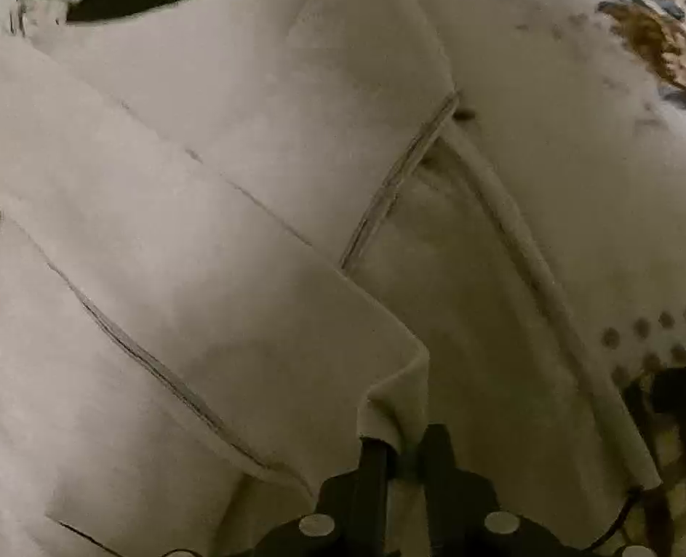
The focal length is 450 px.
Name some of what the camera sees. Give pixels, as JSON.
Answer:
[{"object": "floral tablecloth", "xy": [669, 45]}, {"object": "cream garment", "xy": [219, 235]}]

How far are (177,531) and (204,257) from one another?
0.101 m

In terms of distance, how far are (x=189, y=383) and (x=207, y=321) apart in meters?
0.023

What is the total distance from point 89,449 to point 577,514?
18.7 centimetres

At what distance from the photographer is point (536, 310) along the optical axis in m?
0.153

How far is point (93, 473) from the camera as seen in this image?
14.0 cm

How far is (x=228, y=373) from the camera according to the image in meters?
0.145

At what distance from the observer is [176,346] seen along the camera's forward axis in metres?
0.150

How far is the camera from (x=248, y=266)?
156 millimetres

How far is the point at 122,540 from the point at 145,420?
51 millimetres

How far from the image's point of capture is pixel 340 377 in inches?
5.42

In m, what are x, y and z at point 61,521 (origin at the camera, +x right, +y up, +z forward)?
(-0.120, -0.093, 0.136)

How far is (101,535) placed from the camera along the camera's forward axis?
135 mm

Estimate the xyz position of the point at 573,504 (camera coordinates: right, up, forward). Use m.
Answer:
(0.083, -0.082, 0.132)

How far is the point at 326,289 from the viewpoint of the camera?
14.8 centimetres
